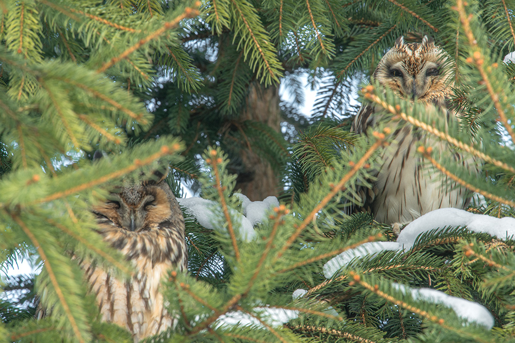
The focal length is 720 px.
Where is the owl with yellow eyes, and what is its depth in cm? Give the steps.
Position in the image: (401, 156)
Endpoints: (406, 222), (416, 44)
Size in pixels = sqrt((416 - 406)^2 + (222 - 44)^2) = 178 px
Real size: about 25.4 cm
Distance from the camera = focal length * real size / size in pixels = 720 * 25.4 / 178 = 102.7 cm
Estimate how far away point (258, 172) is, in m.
1.314
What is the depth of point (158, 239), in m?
0.816
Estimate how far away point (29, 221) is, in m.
0.573
